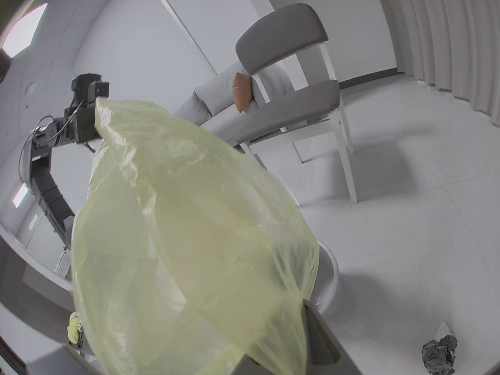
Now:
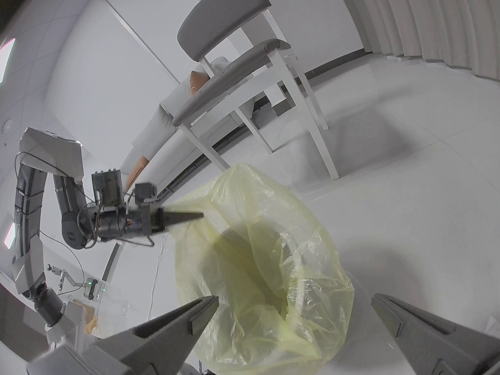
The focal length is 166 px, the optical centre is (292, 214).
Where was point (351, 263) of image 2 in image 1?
[356, 269]
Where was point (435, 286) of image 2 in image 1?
[409, 295]
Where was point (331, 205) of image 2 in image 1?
[347, 224]
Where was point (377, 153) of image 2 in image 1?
[389, 188]
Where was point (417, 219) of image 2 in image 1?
[407, 247]
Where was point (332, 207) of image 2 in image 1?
[348, 225]
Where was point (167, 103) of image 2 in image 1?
[202, 91]
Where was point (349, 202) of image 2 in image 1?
[361, 224]
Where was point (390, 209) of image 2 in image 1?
[389, 235]
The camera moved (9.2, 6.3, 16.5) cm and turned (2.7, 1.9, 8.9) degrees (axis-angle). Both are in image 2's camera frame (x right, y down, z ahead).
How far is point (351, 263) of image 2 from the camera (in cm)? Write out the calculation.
Match in image 1: (356, 269)
Lens distortion: small
Without the rotation = (356, 269) rotated by (-2.7, -1.9, -8.9) degrees = (359, 267)
Shift in x = 359 - 351 = 8 px, too small to triangulate
Depth by eye ≈ 38.5 cm
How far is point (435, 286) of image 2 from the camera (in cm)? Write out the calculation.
Match in image 1: (409, 295)
Lens distortion: too large to triangulate
Depth by eye ≈ 26.0 cm
